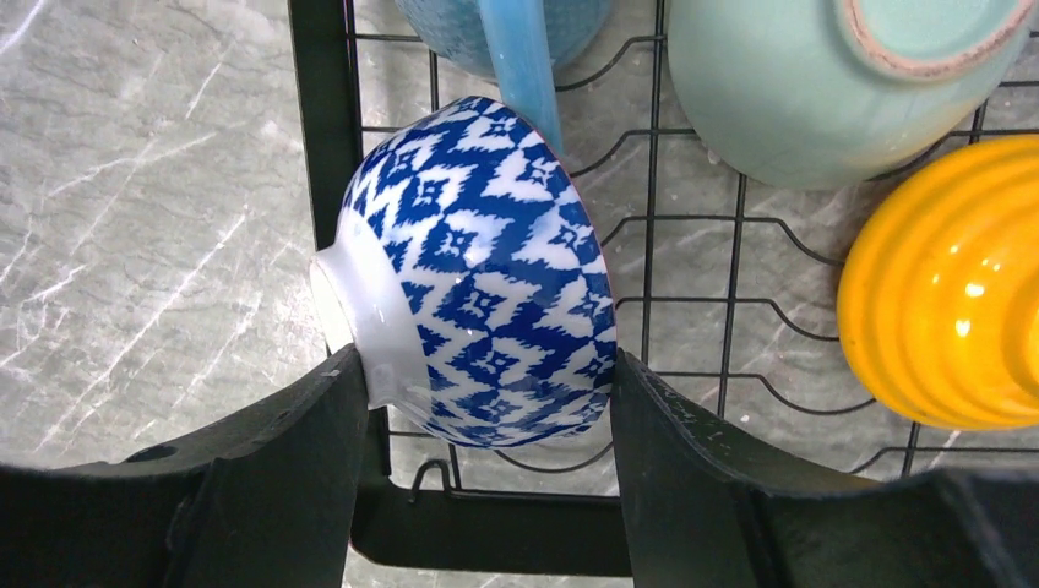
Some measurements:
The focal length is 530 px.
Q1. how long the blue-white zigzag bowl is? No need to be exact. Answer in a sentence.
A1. The actual length of the blue-white zigzag bowl is close to 0.09 m.

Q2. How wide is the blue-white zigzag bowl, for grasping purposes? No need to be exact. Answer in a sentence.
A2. The estimated width of the blue-white zigzag bowl is 0.07 m.

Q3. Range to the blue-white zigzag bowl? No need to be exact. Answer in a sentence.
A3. The z-distance from the camera to the blue-white zigzag bowl is 0.12 m.

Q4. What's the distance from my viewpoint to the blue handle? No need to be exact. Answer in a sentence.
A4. In camera coordinates, the blue handle has a depth of 0.13 m.

